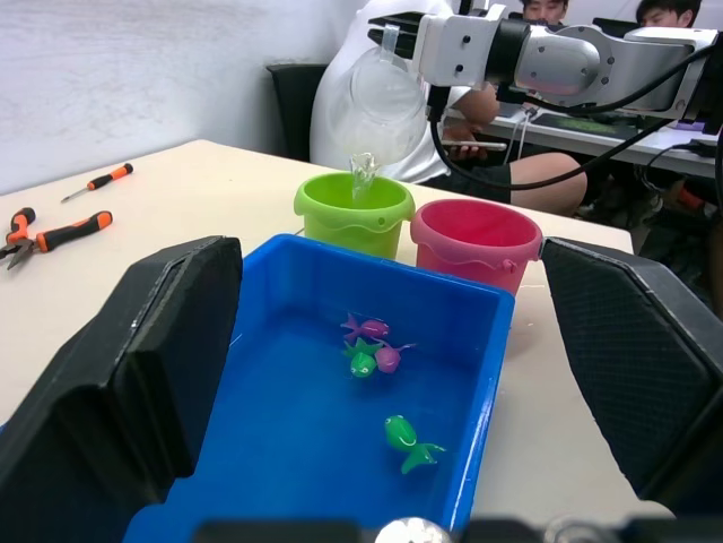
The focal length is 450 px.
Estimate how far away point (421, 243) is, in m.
0.368
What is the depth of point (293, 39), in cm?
103.3
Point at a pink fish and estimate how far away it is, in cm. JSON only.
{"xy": [373, 328], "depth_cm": 34.9}
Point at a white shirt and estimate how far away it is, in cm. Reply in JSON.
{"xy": [423, 164], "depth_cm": 98.0}
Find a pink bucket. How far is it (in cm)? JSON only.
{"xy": [465, 225], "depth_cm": 41.3}
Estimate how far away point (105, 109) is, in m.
0.723
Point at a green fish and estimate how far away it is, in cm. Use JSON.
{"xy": [400, 432], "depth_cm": 26.4}
